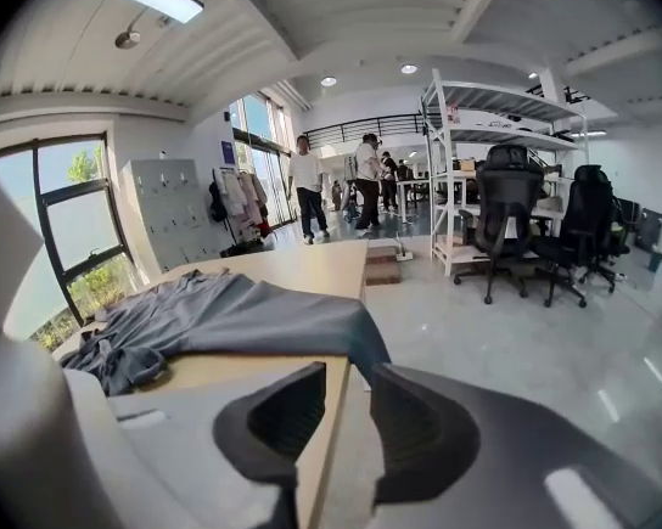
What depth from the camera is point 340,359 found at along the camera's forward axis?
0.576ft

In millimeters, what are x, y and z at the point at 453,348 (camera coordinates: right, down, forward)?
(730, 504, 904)

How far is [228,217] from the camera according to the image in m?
2.866

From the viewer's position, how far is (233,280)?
0.388 metres

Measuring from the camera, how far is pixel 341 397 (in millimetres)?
138

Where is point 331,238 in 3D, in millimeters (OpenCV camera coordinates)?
(7, -406, 2905)

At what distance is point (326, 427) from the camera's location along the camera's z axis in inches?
4.40

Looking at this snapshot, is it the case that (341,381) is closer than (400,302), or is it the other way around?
(341,381)

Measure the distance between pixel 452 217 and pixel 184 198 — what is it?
9.768 feet

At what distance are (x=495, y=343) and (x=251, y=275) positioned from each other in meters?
1.343

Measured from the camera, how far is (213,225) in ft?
8.923

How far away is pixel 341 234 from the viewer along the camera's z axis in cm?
314.1

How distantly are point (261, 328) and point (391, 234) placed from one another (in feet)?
8.468

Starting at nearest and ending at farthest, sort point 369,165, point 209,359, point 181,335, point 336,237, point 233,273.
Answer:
point 209,359, point 181,335, point 233,273, point 369,165, point 336,237

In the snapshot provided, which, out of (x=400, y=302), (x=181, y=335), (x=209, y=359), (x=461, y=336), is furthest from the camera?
(x=400, y=302)

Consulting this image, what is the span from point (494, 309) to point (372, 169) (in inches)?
89.97

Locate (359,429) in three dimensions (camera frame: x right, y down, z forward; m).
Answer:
(0.108, 0.691, 0.597)

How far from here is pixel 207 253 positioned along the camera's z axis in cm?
223.3

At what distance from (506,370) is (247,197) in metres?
3.901

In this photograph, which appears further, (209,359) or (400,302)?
(400,302)

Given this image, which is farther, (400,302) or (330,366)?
(400,302)

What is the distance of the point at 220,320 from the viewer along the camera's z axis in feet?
0.898

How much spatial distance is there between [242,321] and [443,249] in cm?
217.6
